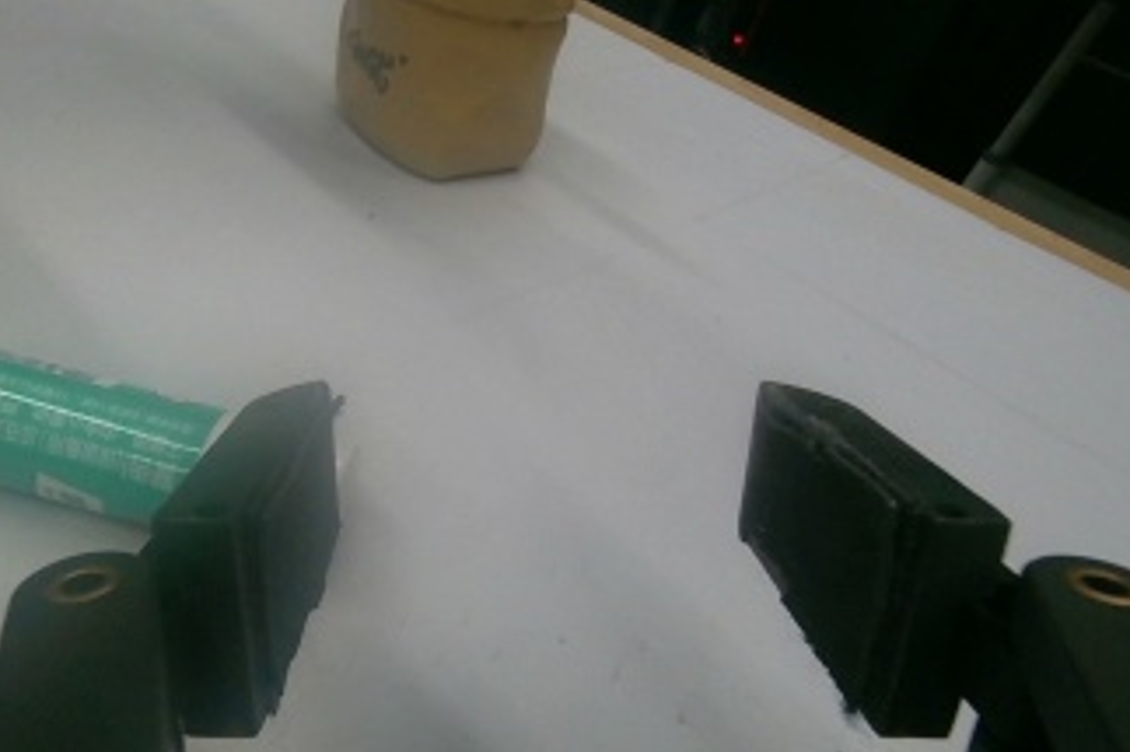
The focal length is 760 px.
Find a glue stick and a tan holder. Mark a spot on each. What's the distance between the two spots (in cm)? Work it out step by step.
Glue stick: pixel (5, 424), depth ≈ 13.6 cm
Tan holder: pixel (449, 78), depth ≈ 25.2 cm
Gap across the image ≈ 13.6 cm
Depth gap = 25.2 - 13.6 = 11.6 cm
Straight-line distance = √(gap across the image² + depth gap²) = √(13.6² + 11.6²) = 17.9 cm
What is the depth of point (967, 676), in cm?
7.0
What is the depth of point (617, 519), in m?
0.177
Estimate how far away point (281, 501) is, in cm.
7.9
